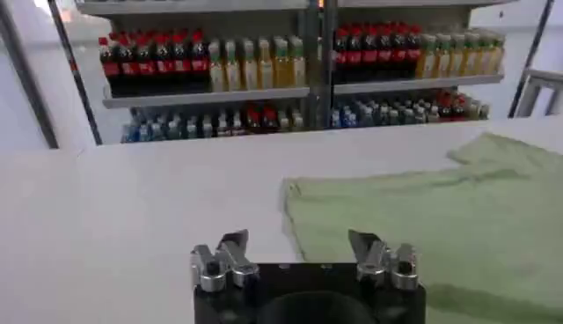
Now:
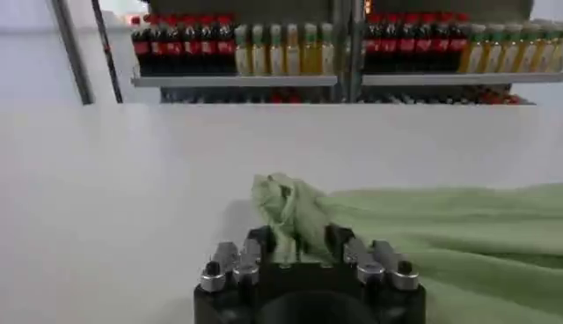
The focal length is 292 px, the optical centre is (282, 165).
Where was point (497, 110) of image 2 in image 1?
[460, 127]
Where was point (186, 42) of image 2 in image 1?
[159, 62]
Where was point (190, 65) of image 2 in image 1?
[164, 84]
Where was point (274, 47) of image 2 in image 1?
[248, 63]
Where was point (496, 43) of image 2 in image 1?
[445, 51]
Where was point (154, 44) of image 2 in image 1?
[125, 64]
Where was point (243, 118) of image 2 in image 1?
[250, 153]
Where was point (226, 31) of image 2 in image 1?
[200, 48]
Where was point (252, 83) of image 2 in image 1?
[228, 98]
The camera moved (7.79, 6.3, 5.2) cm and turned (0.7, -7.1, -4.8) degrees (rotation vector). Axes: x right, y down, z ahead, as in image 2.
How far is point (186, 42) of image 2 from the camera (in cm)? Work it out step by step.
Same point in image 1: (159, 62)
Lens distortion: small
Corrected for the turn = (159, 62) rotated by (-0.7, 7.1, 4.8) degrees = (208, 62)
Shift in x = 208 - 186 = 22 px
Pixels from centre = 208 - 282 = -74 px
Depth = (focal length * move right - pixels from centre * move ahead) / shift = (292 * 7.79 - (-74) * 5.2) / 22 = (2274.68 - (-384.8)) / 22 = 2659.48 / 22 = 120.9 cm
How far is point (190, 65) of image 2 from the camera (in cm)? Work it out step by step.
Same point in image 1: (164, 84)
Lens distortion: small
Corrected for the turn = (164, 84) rotated by (-0.7, 7.1, 4.8) degrees = (211, 83)
Shift in x = 211 - 190 = 21 px
Pixels from centre = 211 - 282 = -71 px
Depth = (focal length * move right - pixels from centre * move ahead) / shift = (292 * 7.79 - (-71) * 5.2) / 21 = (2274.68 - (-369.2)) / 21 = 2643.88 / 21 = 125.9 cm
